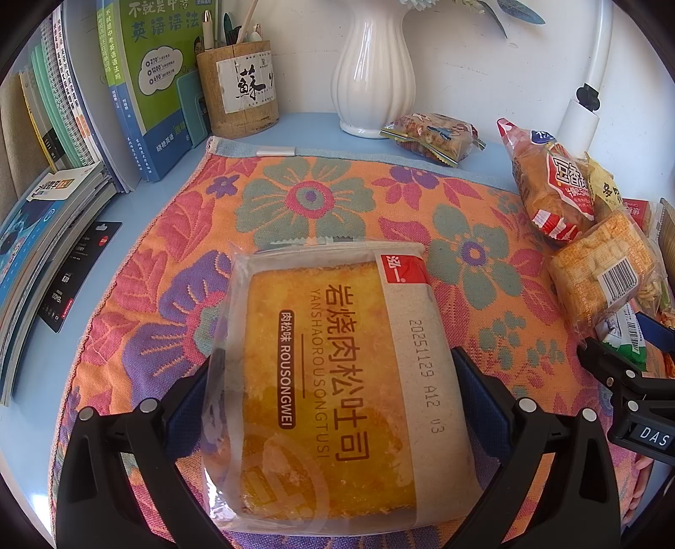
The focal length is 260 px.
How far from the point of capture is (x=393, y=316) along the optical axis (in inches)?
3.80

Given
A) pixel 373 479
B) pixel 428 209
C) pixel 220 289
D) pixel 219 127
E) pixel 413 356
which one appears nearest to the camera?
pixel 373 479

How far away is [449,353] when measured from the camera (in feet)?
0.30

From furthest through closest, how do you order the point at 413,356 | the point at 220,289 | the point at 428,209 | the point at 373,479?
the point at 428,209 → the point at 220,289 → the point at 413,356 → the point at 373,479

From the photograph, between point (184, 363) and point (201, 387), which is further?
point (184, 363)

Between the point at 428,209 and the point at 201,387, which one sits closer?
the point at 201,387

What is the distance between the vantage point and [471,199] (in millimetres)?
177

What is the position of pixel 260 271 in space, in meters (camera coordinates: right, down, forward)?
(-0.034, -0.002, 0.110)

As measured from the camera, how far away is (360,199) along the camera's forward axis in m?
0.17

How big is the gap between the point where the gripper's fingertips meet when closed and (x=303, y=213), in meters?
0.09

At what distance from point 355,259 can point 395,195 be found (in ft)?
0.28

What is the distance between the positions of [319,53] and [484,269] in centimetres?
32.6

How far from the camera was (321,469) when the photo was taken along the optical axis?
0.207ft

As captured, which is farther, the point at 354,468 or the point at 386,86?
the point at 386,86

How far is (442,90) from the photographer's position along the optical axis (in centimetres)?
25.8

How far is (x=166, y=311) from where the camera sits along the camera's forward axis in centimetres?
12.0

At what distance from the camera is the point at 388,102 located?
0.21 meters

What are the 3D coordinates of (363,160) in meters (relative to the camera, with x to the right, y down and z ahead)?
(0.022, -0.098, 0.205)

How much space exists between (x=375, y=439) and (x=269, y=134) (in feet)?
1.06

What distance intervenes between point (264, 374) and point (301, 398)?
15 mm

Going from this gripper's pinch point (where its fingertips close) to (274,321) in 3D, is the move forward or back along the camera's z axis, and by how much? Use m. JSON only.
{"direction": "back", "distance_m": 0.037}

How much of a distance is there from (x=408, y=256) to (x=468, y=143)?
176mm

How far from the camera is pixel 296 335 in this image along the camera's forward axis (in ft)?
0.29

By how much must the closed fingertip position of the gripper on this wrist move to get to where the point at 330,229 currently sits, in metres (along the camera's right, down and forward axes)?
(-0.004, -0.064, 0.026)

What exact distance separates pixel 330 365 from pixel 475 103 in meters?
0.37

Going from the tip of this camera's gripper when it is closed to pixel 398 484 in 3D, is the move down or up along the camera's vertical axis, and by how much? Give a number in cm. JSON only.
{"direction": "down", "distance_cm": 2.9}

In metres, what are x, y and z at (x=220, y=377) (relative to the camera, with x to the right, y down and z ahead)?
(-0.042, 0.036, 0.082)
